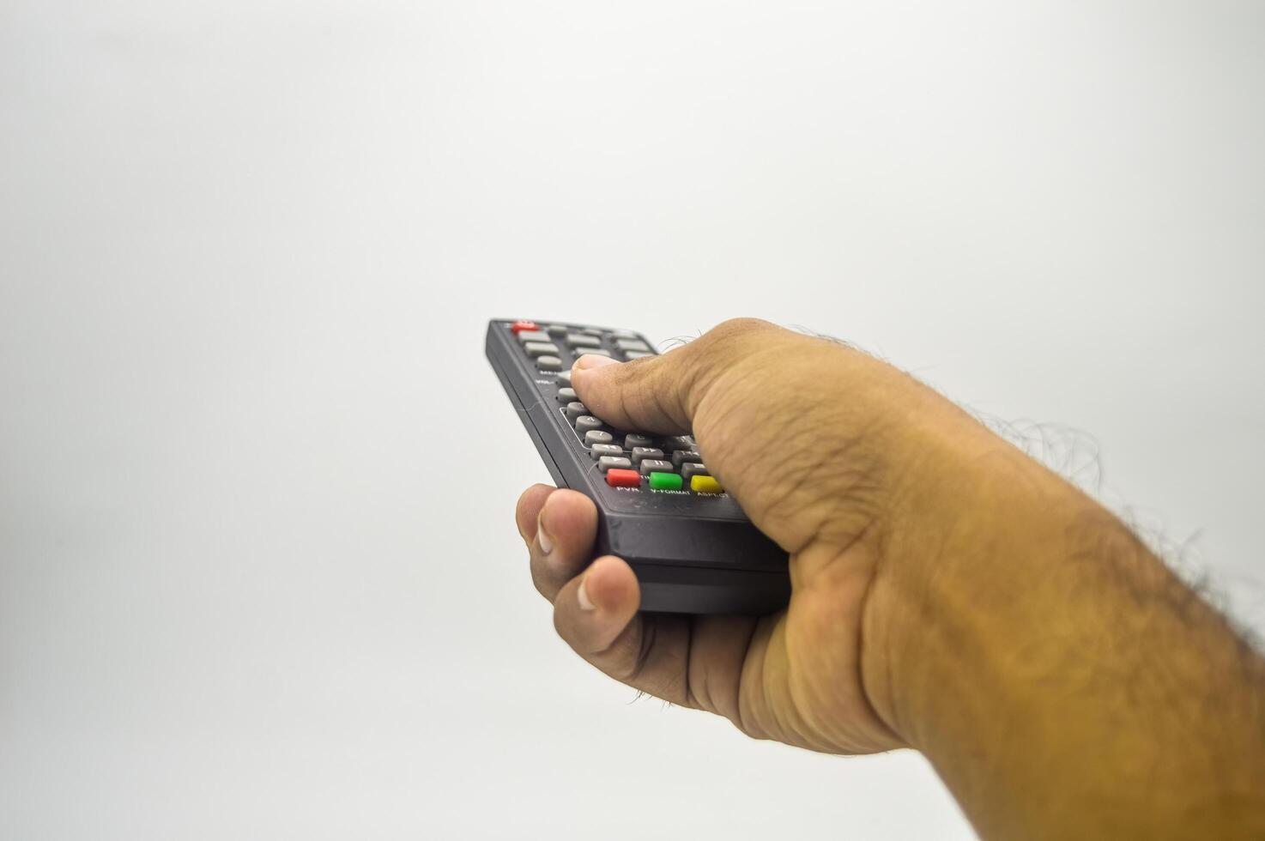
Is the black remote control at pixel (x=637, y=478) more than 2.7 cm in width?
yep
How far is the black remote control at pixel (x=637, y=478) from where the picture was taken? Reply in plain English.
It's roughly 50.4 cm from the lens.
